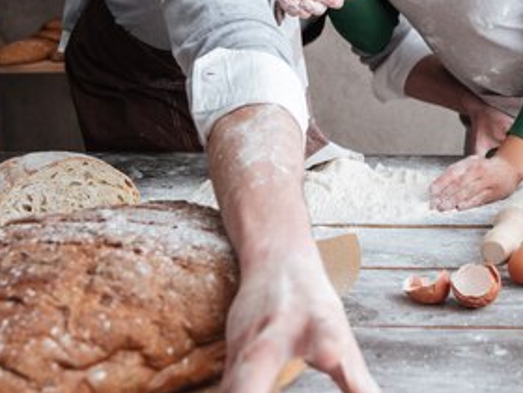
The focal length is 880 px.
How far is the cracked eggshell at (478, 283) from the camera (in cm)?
98.8
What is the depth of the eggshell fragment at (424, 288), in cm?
99.3
